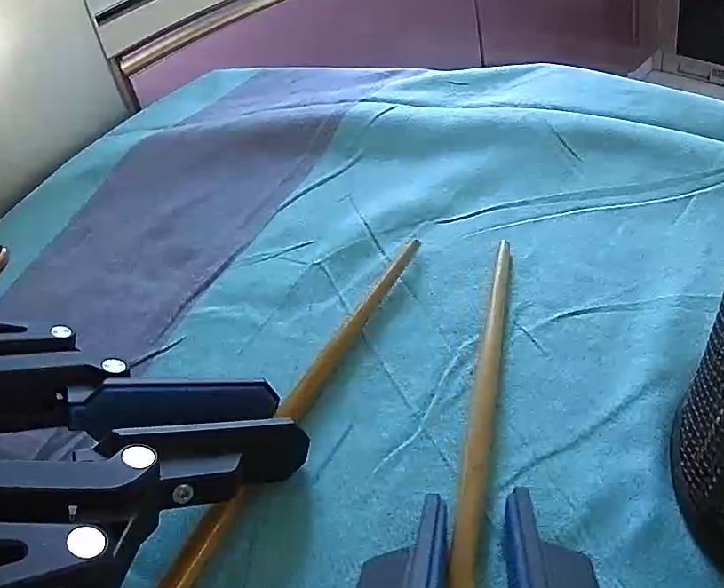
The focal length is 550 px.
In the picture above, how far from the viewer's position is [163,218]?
26.7 centimetres

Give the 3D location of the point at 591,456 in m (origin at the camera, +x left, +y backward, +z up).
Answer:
(-0.055, -0.119, -0.039)

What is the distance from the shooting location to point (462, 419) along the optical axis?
13.8 cm

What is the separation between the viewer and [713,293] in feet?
0.477

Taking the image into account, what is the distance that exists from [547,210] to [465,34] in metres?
0.977

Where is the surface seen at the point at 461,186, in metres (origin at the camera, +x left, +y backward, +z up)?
(-0.039, -0.215, 0.044)

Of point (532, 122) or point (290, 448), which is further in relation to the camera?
point (532, 122)

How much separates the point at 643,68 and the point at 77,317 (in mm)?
2345

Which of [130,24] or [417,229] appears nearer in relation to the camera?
[417,229]

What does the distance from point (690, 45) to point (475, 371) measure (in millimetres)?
2385

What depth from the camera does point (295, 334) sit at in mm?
177

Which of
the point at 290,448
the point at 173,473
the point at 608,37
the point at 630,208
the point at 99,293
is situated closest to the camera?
the point at 173,473

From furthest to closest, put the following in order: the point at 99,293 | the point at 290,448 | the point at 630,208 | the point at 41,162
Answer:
the point at 41,162
the point at 99,293
the point at 630,208
the point at 290,448

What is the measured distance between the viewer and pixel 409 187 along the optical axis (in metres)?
0.223

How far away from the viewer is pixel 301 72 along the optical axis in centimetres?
40.6

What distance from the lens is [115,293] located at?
0.753ft

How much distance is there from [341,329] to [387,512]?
62 millimetres

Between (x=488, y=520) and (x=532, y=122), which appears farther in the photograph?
(x=532, y=122)

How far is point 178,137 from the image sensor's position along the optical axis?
0.335 metres

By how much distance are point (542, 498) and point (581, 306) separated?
65 millimetres

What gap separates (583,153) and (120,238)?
0.226 metres

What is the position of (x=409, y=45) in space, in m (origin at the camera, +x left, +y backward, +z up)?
(-0.067, -0.920, 0.452)

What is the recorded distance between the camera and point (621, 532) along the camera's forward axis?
0.104m
